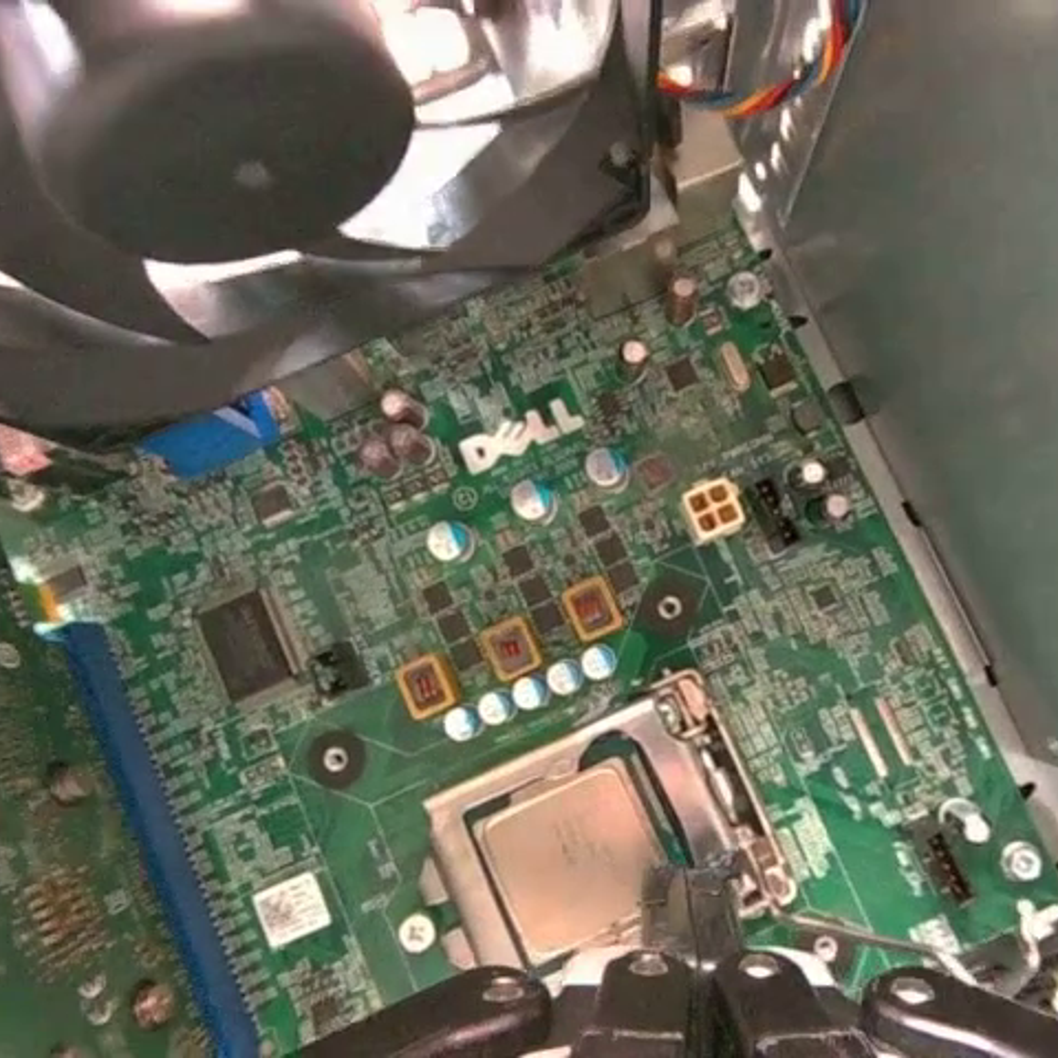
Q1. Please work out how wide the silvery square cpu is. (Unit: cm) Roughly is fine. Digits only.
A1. 3

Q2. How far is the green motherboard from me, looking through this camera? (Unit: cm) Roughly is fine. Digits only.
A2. 18

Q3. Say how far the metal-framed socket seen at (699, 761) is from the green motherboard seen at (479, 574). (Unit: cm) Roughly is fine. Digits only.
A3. 6

